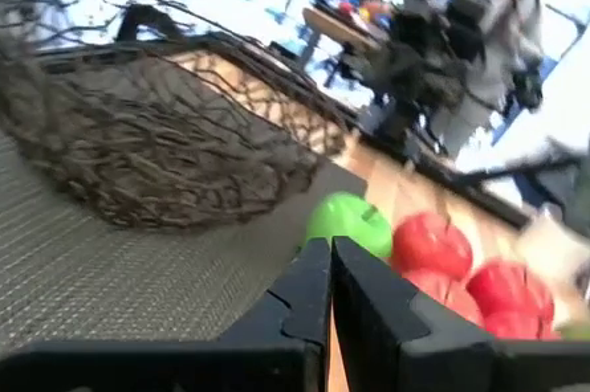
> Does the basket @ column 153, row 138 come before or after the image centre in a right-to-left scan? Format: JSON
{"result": "after"}
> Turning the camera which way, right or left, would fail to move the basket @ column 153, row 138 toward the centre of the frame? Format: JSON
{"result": "right"}
